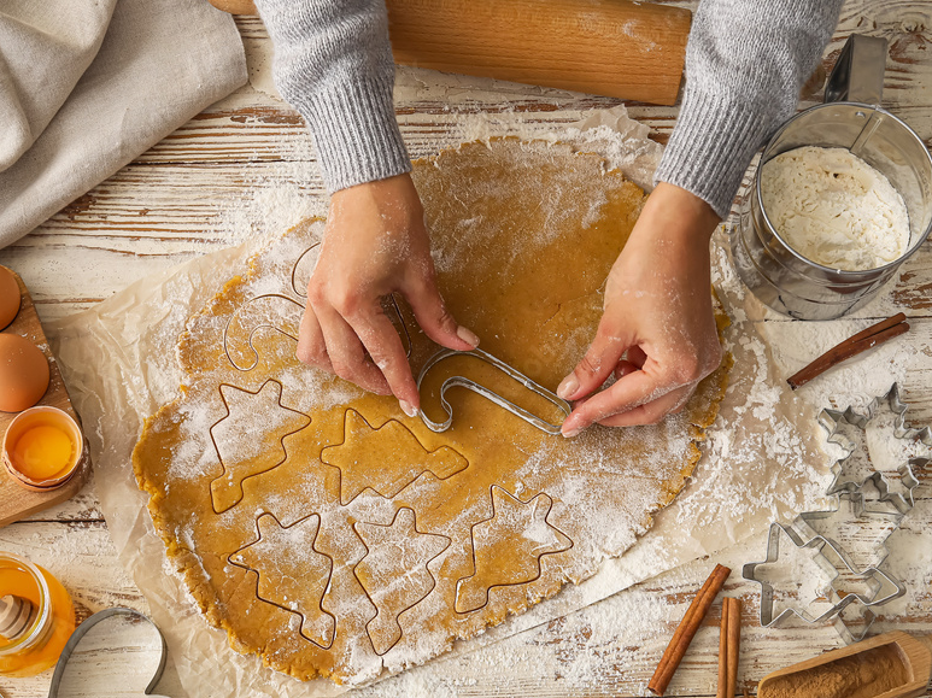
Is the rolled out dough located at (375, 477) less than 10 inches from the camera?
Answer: No
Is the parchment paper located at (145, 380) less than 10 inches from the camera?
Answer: No
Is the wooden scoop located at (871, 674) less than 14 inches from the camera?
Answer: No
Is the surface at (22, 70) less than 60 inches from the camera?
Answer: Yes
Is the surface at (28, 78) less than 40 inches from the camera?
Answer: Yes
